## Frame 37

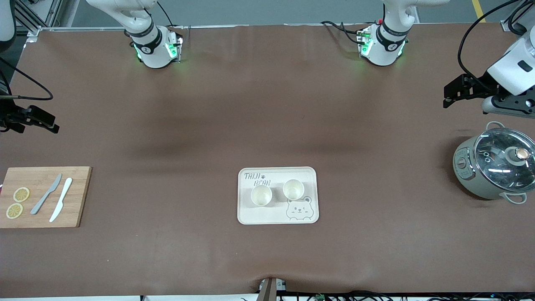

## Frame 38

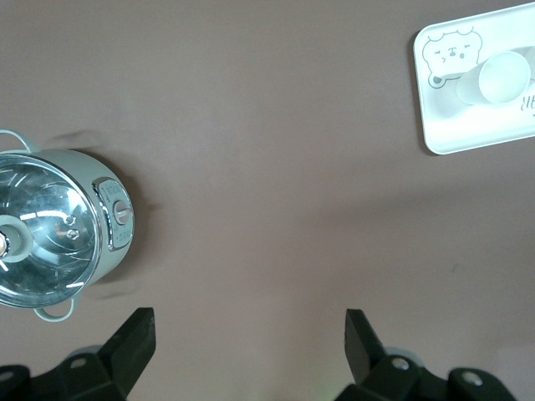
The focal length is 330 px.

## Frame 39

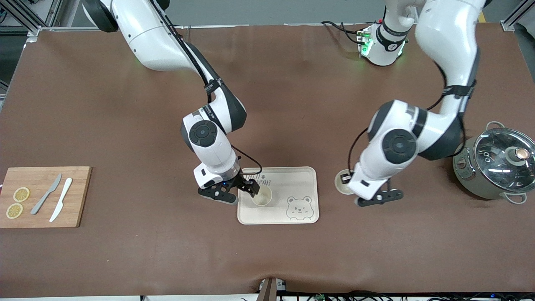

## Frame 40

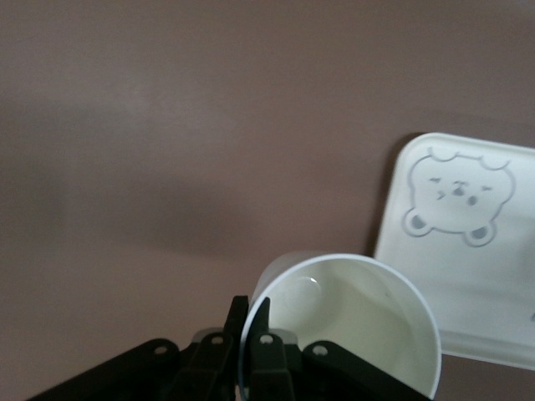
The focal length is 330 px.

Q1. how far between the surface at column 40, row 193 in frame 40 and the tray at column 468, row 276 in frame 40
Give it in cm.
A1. 46.1 centimeters.

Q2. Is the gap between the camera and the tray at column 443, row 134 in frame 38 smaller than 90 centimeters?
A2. Yes.

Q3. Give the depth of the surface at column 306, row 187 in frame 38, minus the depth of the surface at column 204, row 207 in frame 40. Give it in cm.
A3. 26.5 centimeters.

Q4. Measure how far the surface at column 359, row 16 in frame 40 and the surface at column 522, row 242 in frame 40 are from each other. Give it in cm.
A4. 27.3 centimeters.

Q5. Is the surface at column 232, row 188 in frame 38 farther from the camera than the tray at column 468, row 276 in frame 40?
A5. Yes.

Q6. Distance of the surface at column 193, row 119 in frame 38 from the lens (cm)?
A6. 58.3 centimeters.

